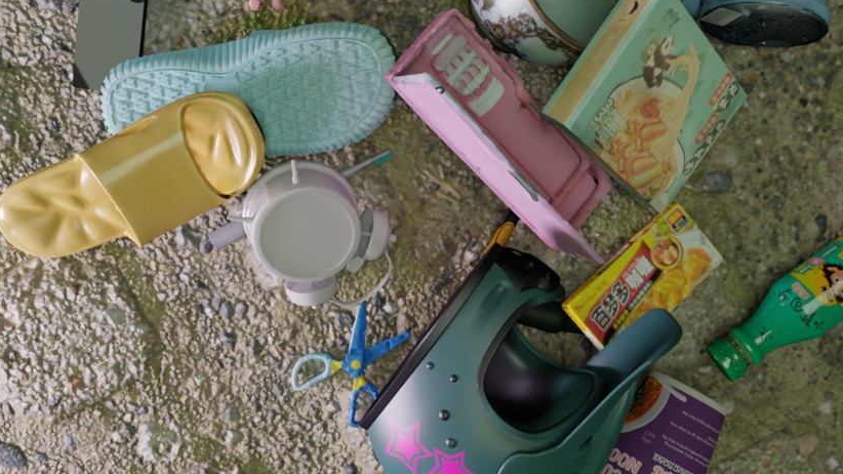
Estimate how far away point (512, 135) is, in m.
0.766
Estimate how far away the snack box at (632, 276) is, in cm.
91.2
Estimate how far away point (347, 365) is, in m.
0.910
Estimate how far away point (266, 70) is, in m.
0.819
